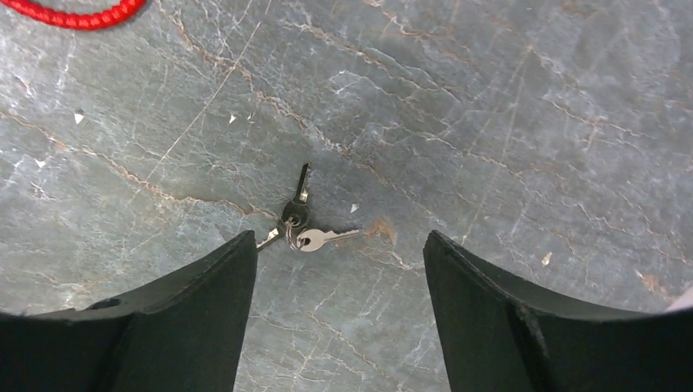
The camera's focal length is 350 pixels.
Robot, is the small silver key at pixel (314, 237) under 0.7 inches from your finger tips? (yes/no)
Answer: No
